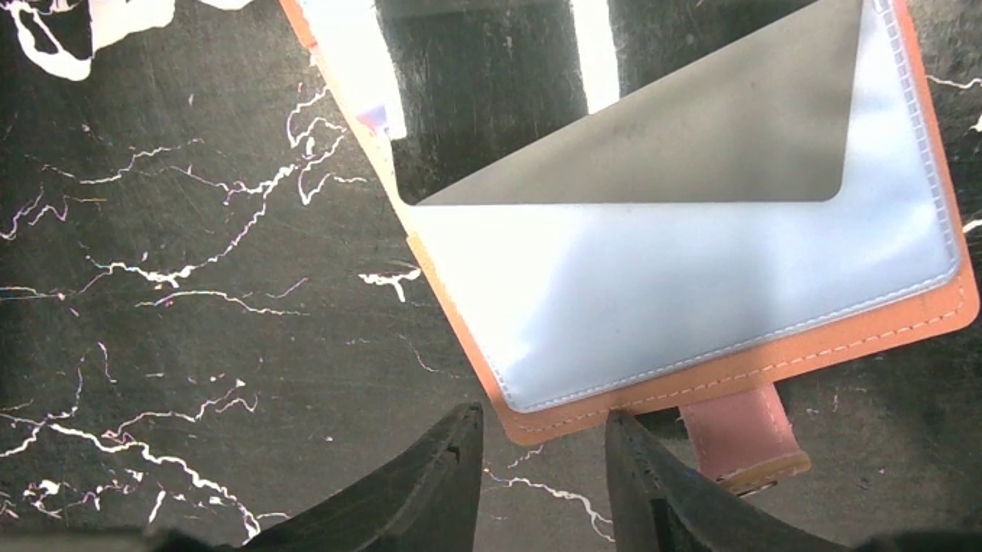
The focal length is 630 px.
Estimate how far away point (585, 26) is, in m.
0.11
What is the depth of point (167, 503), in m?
0.20
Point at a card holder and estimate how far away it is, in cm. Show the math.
Position in the image: (652, 281)
Edges: (404, 221), (927, 93)
Size in the image = √((927 - 404)² + (221 - 93)²) = 538 px
True size ≈ 10.1 cm
Depth = focal length · true size / size in the image = 630 · 10.1 / 538 = 11.8 cm
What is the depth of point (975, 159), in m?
0.11
